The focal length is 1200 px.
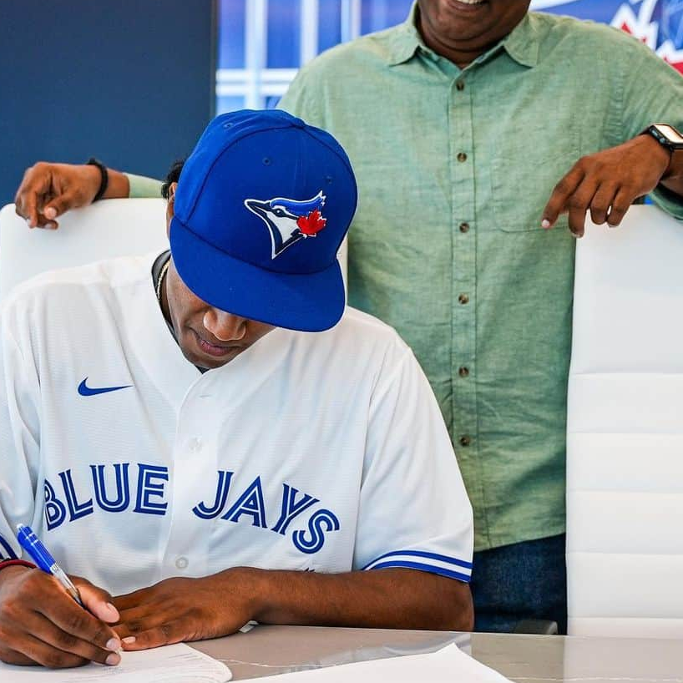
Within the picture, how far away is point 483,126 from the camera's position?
6.60 feet

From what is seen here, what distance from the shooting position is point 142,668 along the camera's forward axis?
1.21 meters

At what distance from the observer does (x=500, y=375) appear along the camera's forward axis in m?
1.97

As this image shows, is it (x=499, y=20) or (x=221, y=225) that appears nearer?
(x=221, y=225)

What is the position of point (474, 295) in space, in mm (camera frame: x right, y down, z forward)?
(220, -75, 1975)

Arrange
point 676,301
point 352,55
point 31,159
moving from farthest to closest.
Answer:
point 31,159
point 352,55
point 676,301

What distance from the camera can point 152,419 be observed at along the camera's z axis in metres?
1.57

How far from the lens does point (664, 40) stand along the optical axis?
12.0ft

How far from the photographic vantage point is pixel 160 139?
4028mm

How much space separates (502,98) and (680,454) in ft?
2.29

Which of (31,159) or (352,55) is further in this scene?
(31,159)

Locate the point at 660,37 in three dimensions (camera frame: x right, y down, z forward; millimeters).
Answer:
(986, -939, 3668)

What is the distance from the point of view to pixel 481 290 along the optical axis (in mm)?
1972

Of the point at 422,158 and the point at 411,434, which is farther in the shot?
the point at 422,158

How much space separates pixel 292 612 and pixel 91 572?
29 centimetres

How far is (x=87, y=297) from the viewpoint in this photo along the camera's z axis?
63.8 inches

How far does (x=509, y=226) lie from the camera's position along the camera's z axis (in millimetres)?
1970

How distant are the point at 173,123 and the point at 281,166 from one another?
2.74 m

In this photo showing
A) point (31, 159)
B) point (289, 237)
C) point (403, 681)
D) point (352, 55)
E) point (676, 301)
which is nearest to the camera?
point (403, 681)

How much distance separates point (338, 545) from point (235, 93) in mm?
2541

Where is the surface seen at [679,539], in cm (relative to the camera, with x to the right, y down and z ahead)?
(47, 28, 167)

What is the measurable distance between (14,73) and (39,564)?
10.2 feet

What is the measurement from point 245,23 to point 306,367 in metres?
2.47
